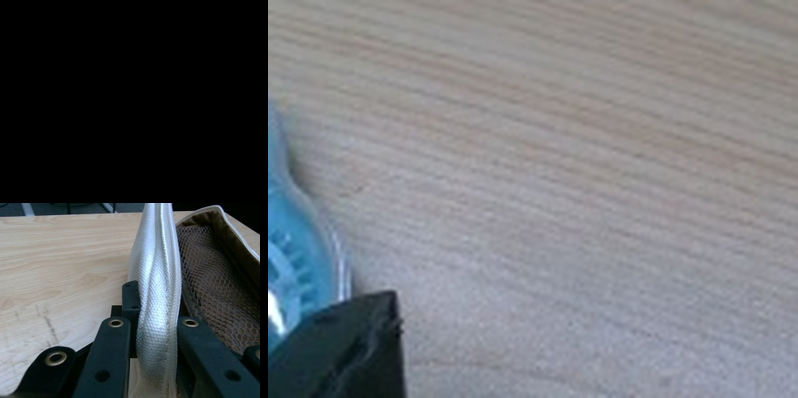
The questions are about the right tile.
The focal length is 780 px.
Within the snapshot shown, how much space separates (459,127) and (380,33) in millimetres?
29

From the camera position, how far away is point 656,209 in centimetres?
12.5

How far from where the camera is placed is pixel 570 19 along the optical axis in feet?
0.499

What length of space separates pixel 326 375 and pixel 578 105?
3.13 inches

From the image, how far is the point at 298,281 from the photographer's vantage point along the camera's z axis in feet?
0.361

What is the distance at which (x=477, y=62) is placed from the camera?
0.482 ft

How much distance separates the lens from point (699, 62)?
14.4 cm

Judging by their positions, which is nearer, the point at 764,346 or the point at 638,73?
the point at 764,346

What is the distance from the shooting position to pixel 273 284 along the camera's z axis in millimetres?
109

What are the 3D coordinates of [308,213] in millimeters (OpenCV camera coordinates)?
(-32, 2, 116)

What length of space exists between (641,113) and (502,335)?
48mm

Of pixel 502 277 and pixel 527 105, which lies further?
pixel 527 105

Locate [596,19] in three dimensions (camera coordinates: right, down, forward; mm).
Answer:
(12, -34, 152)

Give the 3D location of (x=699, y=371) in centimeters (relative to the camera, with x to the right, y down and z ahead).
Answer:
(2.4, 2.5, 10.9)

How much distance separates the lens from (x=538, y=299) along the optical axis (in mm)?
117

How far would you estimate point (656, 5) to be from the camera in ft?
0.502

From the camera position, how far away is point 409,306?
11.8 centimetres

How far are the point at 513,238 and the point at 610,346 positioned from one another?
0.079ft

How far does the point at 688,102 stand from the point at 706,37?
0.016 metres

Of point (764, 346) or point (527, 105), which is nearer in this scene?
point (764, 346)
